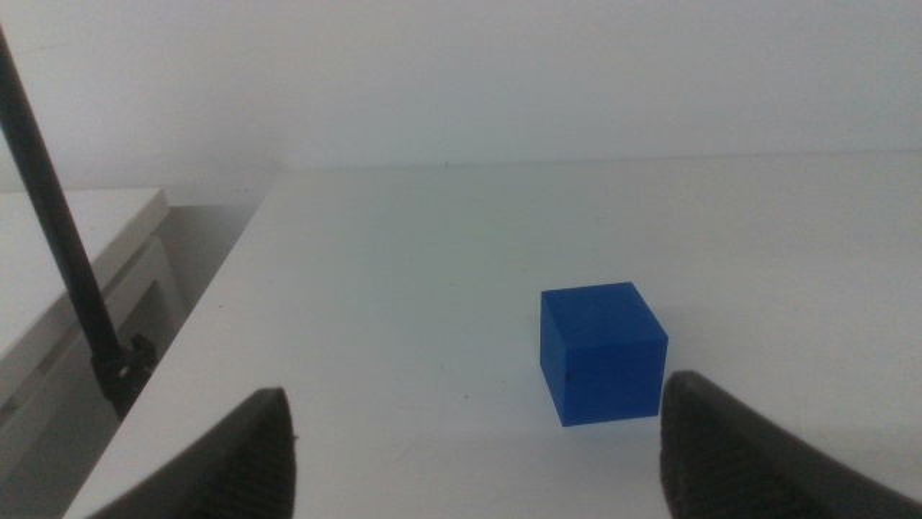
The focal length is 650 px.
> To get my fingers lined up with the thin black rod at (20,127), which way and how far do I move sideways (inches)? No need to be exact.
Left 11 inches.
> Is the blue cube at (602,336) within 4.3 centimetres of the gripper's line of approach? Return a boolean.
False
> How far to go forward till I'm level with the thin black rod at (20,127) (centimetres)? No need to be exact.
30 centimetres.
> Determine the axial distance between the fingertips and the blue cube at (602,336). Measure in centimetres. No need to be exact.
17 centimetres.
